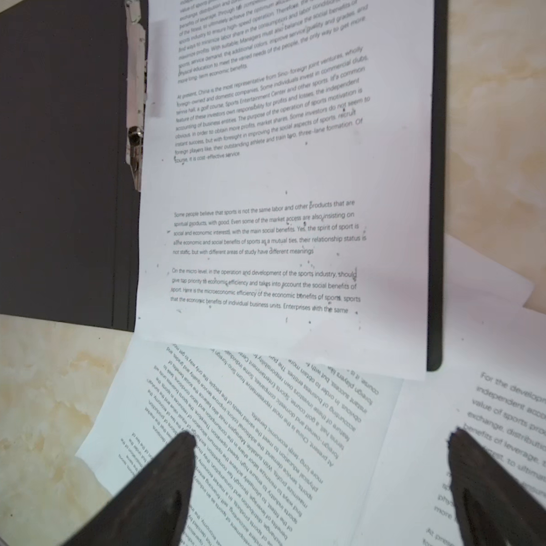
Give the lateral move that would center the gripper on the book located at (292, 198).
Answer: 0.014 metres to the left, approximately.
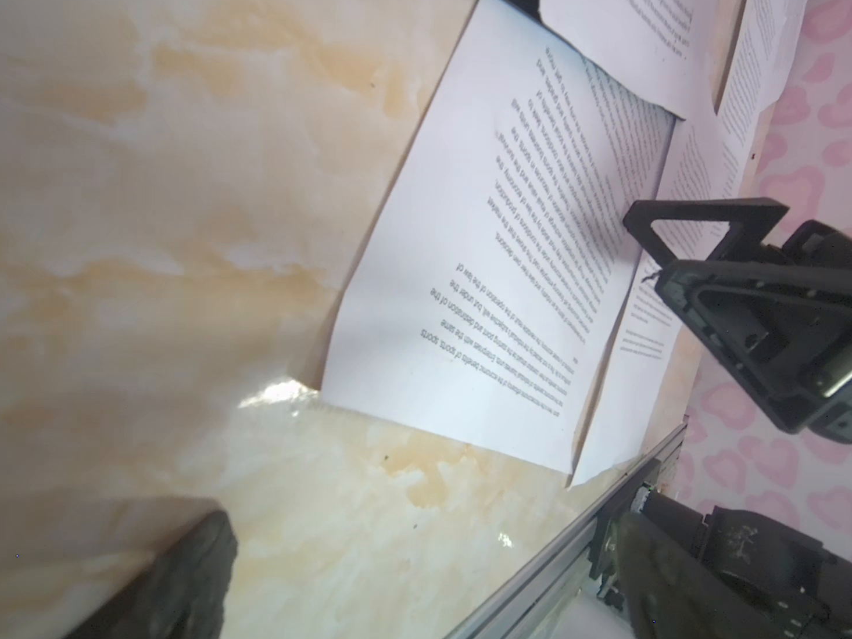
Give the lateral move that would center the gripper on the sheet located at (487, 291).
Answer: 0.028 metres to the right, approximately.
